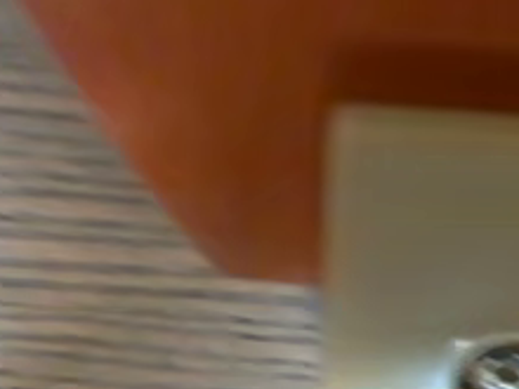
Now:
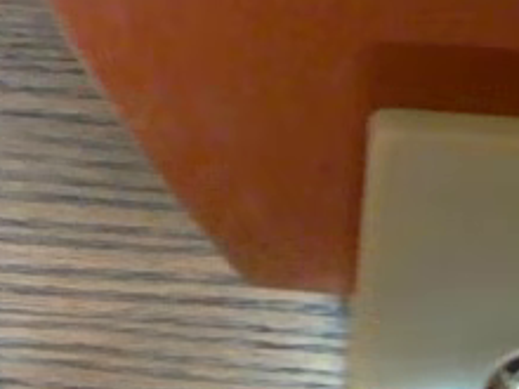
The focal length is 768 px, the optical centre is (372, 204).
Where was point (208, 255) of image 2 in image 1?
[188, 248]
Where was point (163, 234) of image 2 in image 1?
[147, 227]
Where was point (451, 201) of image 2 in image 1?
[413, 194]
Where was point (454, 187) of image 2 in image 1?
[415, 181]
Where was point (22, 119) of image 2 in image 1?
[5, 115]
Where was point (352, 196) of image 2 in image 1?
[319, 190]
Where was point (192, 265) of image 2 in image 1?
[174, 257]
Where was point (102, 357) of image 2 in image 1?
[89, 348]
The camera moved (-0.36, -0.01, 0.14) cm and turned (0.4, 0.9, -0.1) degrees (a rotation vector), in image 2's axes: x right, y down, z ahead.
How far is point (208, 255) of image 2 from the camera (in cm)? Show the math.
Same point in image 1: (188, 248)
Lens distortion: small
Corrected for the turn = (188, 248) rotated by (-0.4, -0.9, 0.1) degrees = (175, 253)
Disparity in x = 175 − 208 = -33 px
Pixels from centre = 175 − 372 = -197 px
Depth = (focal length × move right − pixels from centre × move ahead) ÷ disparity = (768 × (-0.36) − (-197) × 0.14) ÷ (-33) = (-276.48 − (-27.58)) ÷ (-33) = -248.9 ÷ (-33) = 7.5 cm
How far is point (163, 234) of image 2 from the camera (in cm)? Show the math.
Same point in image 1: (147, 227)
Lens distortion: small
Corrected for the turn = (147, 227) rotated by (-0.4, -0.9, 0.1) degrees = (134, 232)
Disparity in x = 134 − 163 = -29 px
Pixels from centre = 134 − 372 = -238 px
Depth = (focal length × move right − pixels from centre × move ahead) ÷ disparity = (768 × (-0.36) − (-238) × 0.14) ÷ (-29) = (-276.48 − (-33.32)) ÷ (-29) = -243.16 ÷ (-29) = 8.4 cm
